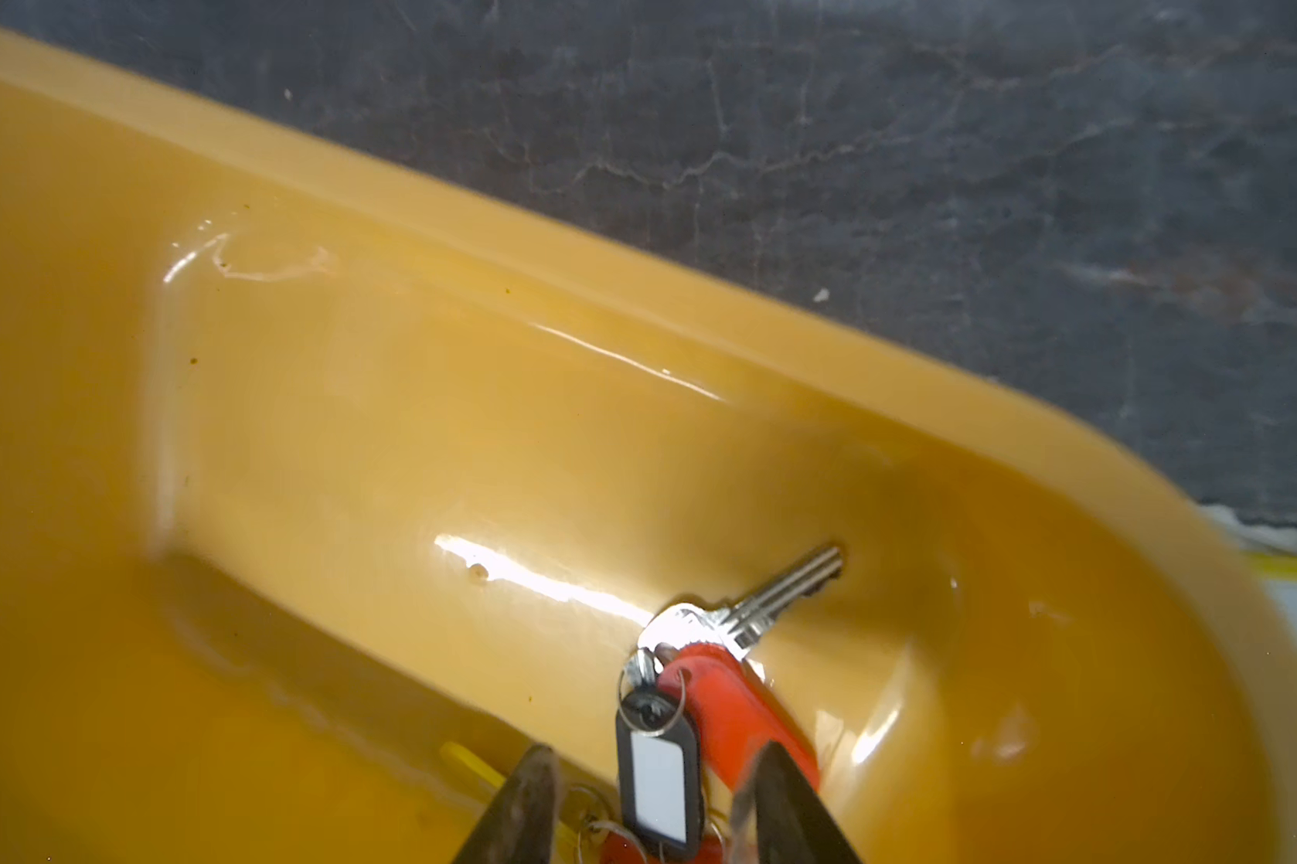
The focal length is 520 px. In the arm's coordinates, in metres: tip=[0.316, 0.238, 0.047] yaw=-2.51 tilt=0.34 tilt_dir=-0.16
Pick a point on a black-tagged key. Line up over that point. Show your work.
Black-tagged key: pixel (657, 761)
Where the gripper would land: (690, 659)
Gap right in the image ≈ -0.008 m
Gap up in the image ≈ -0.026 m
Image right, in the arm's axes = (cos(yaw), sin(yaw)) = (cos(-2.51), sin(-2.51)) = (-0.807, -0.590)
Image up, in the arm's axes = (-sin(yaw), cos(yaw)) = (0.590, -0.807)
Move = gap right · image right + gap up · image up = -0.008 · (-0.807, -0.590) + (-0.026) · (0.590, -0.807) = (-0.009, 0.026) m
New position = tip + move = (0.316, 0.238) + (-0.009, 0.026) = (0.307, 0.264) m
Distance to move = √((-0.009)² + 0.026²) = 0.028 m
Lined up to begin with (within 0.02 m)? 0.028 ≥ 0.02, so no
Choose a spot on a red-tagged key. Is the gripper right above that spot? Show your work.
Red-tagged key: pixel (734, 712)
Where the gripper would land: (690, 659)
Gap right in the image ≈ 0.010 m
Gap up in the image ≈ -0.011 m
Image right, in the arm's axes = (cos(yaw), sin(yaw)) = (cos(-2.51), sin(-2.51)) = (-0.807, -0.590)
Image up, in the arm's axes = (-sin(yaw), cos(yaw)) = (0.590, -0.807)
Move = gap right · image right + gap up · image up = 0.010 · (-0.807, -0.590) + (-0.011) · (0.590, -0.807) = (-0.015, 0.003) m
New position = tip + move = (0.316, 0.238) + (-0.015, 0.003) = (0.301, 0.241) m
Distance to move = √((-0.015)² + 0.003²) = 0.015 m
Lined up (within 0.02 m)? 0.015 < 0.02, so yes
